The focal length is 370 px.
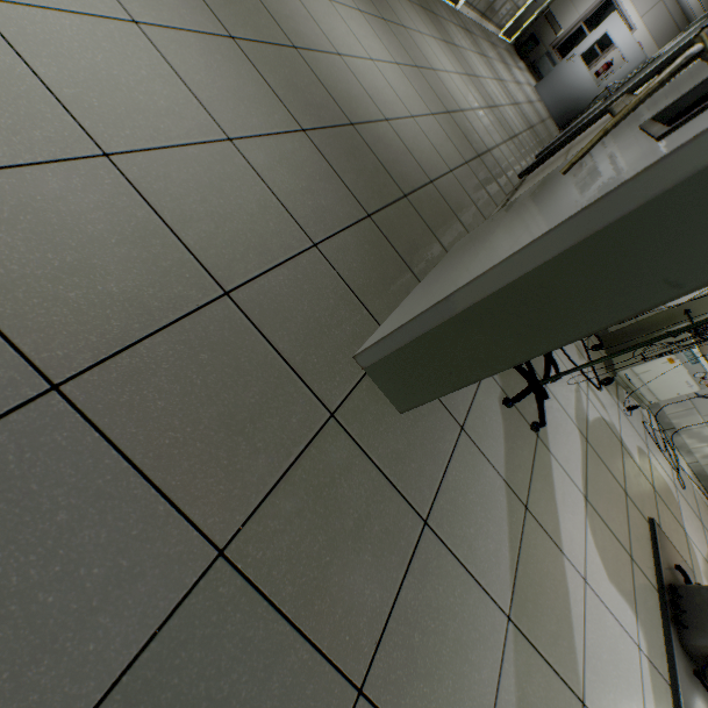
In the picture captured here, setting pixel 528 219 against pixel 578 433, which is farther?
pixel 578 433

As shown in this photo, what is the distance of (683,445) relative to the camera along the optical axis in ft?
13.0

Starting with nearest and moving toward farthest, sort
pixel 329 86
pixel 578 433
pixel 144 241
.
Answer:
pixel 144 241
pixel 329 86
pixel 578 433

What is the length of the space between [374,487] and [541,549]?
99cm

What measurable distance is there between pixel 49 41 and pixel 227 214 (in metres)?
0.66

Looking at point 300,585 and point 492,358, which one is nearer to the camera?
point 300,585

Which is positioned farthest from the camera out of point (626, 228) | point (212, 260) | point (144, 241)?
point (212, 260)

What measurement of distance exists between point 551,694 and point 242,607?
4.15 ft

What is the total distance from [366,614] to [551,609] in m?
1.00

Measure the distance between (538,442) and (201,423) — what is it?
1.81 m

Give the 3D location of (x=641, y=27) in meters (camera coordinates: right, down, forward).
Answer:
(7.94, -9.02, 10.33)

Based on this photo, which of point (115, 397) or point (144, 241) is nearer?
point (115, 397)

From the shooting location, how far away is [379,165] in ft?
7.16

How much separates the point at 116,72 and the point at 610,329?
4.25m

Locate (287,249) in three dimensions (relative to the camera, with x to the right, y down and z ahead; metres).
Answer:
(-0.25, -0.39, 1.40)

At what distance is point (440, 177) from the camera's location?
275 cm

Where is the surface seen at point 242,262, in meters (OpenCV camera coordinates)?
(-0.37, -0.30, 1.23)

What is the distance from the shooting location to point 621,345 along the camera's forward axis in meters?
3.18

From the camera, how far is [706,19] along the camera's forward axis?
4.33 metres

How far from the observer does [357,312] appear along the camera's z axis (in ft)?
4.93

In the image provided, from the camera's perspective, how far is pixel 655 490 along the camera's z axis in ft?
9.79

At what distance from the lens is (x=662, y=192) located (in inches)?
29.2

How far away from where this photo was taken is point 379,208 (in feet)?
6.47
